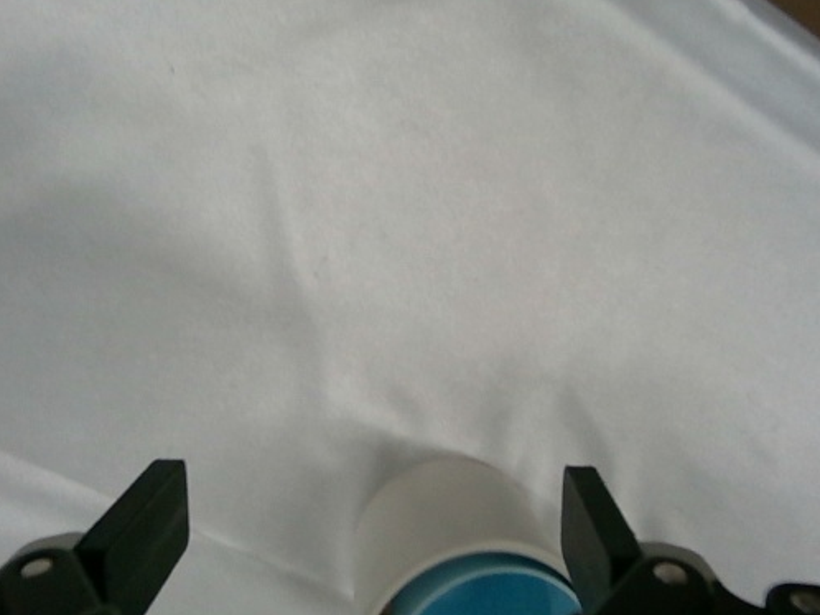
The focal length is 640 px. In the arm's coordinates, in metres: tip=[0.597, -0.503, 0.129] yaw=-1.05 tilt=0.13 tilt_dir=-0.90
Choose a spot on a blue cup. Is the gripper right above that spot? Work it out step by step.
Blue cup: at (484, 605)
Spot straight below the gripper: (358, 368)
Gap right in the picture ≈ 0.041 m
Gap up in the picture ≈ -0.070 m
Picture right, in the arm's axes = (cos(yaw), sin(yaw)) = (cos(-1.05), sin(-1.05)) = (0.498, -0.867)
Picture up, in the arm's axes = (-sin(yaw), cos(yaw)) = (0.867, 0.498)
Move = gap right * picture right + gap up * picture up = 0.041 * (0.498, -0.867) + (-0.070) * (0.867, 0.498) = (-0.040, -0.070) m
Target = tip + move = (0.597, -0.503) + (-0.040, -0.070) = (0.557, -0.573) m
Distance to move = sqrt((-0.040)^2 + (-0.070)^2) = 0.081 m
Lined up (within 0.02 m)? 0.081 >= 0.02, so no
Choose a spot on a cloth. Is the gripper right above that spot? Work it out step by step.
Cloth: at (377, 96)
Spot straight below the gripper: (358, 368)
Gap right in the picture ≈ 0.011 m
Gap up in the picture ≈ 0.123 m
Picture right, in the arm's axes = (cos(yaw), sin(yaw)) = (cos(-1.05), sin(-1.05)) = (0.498, -0.867)
Picture up, in the arm's axes = (-sin(yaw), cos(yaw)) = (0.867, 0.498)
Move = gap right * picture right + gap up * picture up = 0.011 * (0.498, -0.867) + 0.123 * (0.867, 0.498) = (0.112, 0.052) m
Target = tip + move = (0.597, -0.503) + (0.112, 0.052) = (0.709, -0.451) m
Distance to move = sqrt(0.112^2 + 0.052^2) = 0.123 m
Lined up (within 0.02 m)? 0.123 >= 0.02, so no
